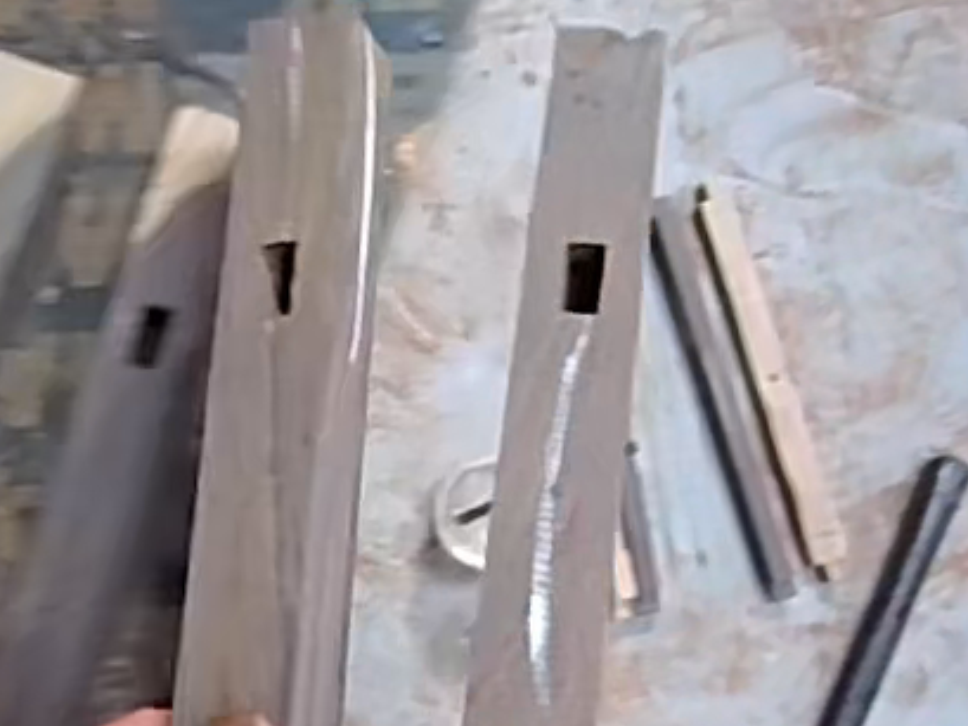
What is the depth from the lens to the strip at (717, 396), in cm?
116.5
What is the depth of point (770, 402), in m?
1.174
